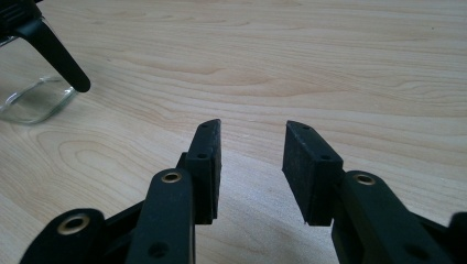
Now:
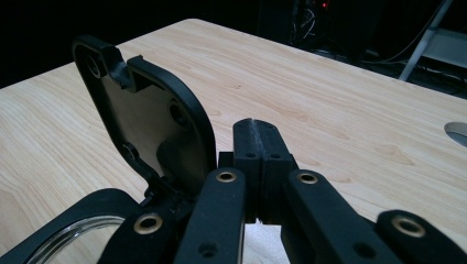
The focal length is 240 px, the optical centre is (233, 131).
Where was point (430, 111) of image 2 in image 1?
out of view
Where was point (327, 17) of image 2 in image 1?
out of view
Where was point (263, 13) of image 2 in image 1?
out of view
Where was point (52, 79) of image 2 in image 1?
out of view
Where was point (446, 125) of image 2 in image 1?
out of view
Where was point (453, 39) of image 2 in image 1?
out of view
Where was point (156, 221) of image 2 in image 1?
on the gripper
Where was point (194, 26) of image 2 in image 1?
out of view
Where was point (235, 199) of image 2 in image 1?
on the gripper
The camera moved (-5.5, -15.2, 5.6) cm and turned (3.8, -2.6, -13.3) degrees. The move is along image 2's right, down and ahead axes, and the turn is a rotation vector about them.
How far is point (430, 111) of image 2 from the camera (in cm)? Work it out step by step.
In image 1: out of view, so can't triangulate
Depth by eye ≈ 32.2 cm
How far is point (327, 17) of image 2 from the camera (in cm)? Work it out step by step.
In image 1: out of view, so can't triangulate
Depth by eye ≈ 161.0 cm
